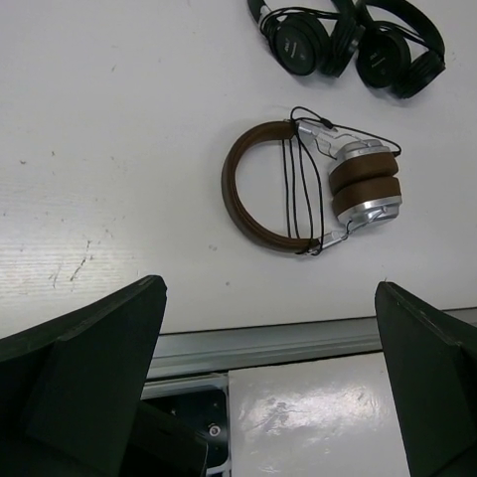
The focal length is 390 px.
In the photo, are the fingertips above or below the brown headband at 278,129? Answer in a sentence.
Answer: The fingertips appear below the brown headband at 278,129 in the photo.
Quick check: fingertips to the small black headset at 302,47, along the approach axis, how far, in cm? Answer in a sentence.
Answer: Depth-wise, along the approach, the small black headset at 302,47 lies in front of the fingers by 37 cm.
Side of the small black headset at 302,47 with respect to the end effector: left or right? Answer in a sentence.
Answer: In this image, the small black headset at 302,47 sits on the gripper's right.
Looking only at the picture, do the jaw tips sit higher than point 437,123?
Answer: No.
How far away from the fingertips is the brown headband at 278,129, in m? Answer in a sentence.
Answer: The distance separating the brown headband at 278,129 from the fingertips is 0.32 m.
